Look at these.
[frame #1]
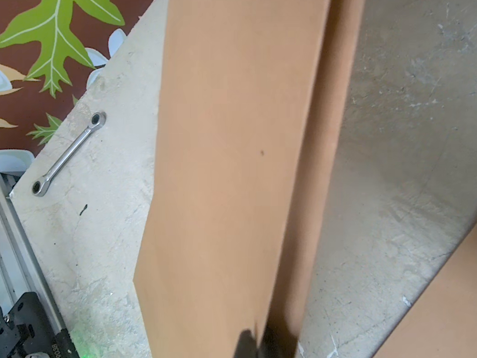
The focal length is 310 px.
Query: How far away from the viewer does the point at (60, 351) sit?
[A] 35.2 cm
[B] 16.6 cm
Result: [A] 35.2 cm
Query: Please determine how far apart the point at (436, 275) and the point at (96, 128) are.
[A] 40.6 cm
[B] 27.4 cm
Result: [A] 40.6 cm
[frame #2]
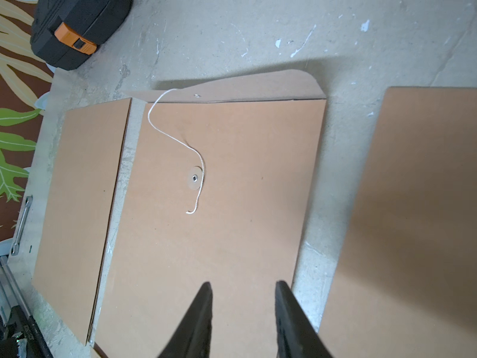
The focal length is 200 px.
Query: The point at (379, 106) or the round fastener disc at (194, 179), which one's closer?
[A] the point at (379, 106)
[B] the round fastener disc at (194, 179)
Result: [A] the point at (379, 106)
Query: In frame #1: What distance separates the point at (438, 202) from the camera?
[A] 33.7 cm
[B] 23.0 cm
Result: [B] 23.0 cm
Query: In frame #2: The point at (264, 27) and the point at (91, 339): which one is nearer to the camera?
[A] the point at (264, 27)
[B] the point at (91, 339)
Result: [A] the point at (264, 27)
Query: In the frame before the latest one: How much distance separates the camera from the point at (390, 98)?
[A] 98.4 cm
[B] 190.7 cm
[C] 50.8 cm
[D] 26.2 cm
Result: [D] 26.2 cm
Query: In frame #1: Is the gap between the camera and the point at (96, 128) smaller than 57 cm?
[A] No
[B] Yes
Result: [B] Yes
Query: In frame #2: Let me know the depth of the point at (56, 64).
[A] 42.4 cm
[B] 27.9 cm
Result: [A] 42.4 cm
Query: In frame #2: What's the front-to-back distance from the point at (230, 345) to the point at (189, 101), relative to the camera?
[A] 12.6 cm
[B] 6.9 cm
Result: [B] 6.9 cm
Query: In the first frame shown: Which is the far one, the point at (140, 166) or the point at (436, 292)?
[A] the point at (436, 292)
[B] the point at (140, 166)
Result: [B] the point at (140, 166)
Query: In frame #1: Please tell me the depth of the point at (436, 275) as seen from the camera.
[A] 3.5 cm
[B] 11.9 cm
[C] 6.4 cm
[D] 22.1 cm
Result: [D] 22.1 cm
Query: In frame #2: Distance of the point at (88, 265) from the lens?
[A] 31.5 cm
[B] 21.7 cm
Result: [A] 31.5 cm
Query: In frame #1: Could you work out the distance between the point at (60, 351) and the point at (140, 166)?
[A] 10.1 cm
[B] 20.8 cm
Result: [B] 20.8 cm
